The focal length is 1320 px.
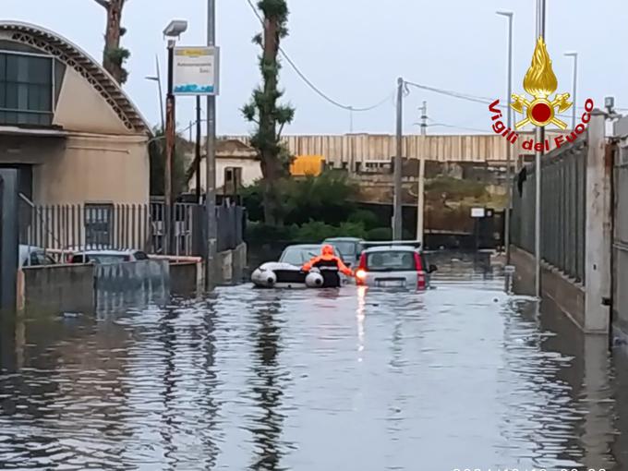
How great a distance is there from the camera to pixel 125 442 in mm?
10805

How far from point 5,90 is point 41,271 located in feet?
67.9

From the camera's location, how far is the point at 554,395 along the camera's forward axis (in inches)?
534

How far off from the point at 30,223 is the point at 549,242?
11.6 meters

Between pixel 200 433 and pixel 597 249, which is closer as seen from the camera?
pixel 200 433

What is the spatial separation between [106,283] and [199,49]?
12.7 m

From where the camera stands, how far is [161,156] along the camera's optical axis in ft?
208

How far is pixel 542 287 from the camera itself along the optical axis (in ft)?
102

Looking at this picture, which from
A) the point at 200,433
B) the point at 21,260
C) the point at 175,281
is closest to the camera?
the point at 200,433

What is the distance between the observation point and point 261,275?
3366 centimetres

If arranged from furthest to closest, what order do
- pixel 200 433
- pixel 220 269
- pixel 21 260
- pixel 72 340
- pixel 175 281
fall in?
pixel 220 269 → pixel 175 281 → pixel 21 260 → pixel 72 340 → pixel 200 433

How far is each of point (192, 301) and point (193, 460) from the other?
19.0 meters

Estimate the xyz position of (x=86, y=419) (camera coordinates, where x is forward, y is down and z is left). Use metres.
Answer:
(11.95, 1.66, 2.06)

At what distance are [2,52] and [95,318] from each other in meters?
21.4

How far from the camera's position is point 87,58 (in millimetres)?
45438

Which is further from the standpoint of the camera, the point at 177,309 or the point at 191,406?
the point at 177,309

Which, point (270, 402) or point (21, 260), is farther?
point (21, 260)

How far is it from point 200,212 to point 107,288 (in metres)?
16.2

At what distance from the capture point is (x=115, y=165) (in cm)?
4747

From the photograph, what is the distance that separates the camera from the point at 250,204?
78.7 metres

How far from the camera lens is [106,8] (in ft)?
194

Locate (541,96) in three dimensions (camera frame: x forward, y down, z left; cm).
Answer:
(3006, -316, -517)

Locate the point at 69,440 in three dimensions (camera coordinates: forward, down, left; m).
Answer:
(10.84, 1.68, 2.00)
